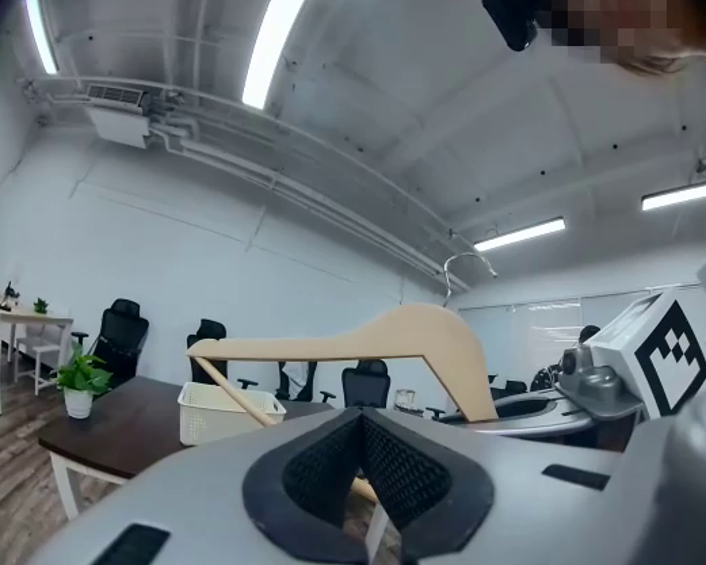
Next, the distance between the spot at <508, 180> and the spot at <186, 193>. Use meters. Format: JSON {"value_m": 4.35}
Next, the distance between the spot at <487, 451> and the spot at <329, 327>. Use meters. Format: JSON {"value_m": 2.70}
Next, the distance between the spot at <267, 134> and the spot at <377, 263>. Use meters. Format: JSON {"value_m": 2.38}
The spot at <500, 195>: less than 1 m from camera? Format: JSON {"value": false}
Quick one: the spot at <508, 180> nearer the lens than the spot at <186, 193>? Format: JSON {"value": false}
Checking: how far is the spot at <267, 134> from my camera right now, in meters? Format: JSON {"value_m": 2.14}
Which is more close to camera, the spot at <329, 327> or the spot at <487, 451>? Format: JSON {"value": "spot at <487, 451>"}
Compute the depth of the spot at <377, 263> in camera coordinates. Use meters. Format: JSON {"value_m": 3.35}
